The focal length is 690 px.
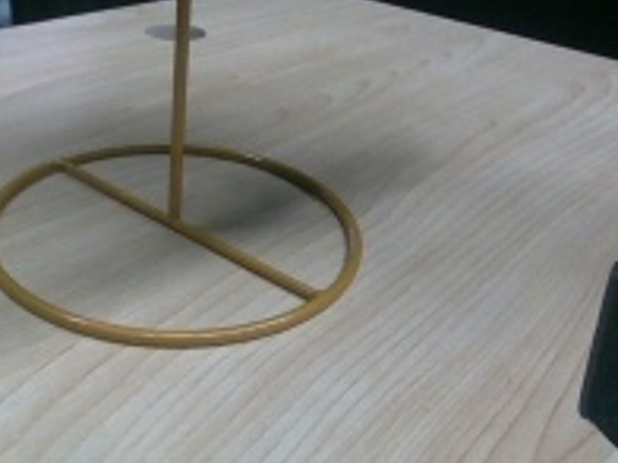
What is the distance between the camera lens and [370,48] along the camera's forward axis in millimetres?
573

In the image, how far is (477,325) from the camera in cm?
26.3

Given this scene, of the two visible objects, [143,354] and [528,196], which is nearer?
[143,354]

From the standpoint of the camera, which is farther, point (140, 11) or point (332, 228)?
point (140, 11)

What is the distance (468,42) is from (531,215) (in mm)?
316

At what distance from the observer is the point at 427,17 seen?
26.97 inches

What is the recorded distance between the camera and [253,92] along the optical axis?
1.479ft

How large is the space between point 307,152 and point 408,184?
5.7 cm

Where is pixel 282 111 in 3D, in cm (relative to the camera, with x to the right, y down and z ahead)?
(-1.8, -7.3, 42.7)

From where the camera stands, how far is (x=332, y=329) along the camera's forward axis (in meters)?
0.248

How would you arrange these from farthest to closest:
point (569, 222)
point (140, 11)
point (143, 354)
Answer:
point (140, 11)
point (569, 222)
point (143, 354)

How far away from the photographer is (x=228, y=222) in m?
0.301

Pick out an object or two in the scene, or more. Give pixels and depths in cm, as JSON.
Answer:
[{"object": "thin upright rod", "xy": [181, 45], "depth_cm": 25.4}]

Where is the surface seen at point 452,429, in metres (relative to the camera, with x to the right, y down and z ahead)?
(0.042, 0.060, 0.214)

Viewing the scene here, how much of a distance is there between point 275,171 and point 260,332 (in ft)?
0.424

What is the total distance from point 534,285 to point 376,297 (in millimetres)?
69

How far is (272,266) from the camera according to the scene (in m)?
0.276

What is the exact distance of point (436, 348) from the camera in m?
0.248
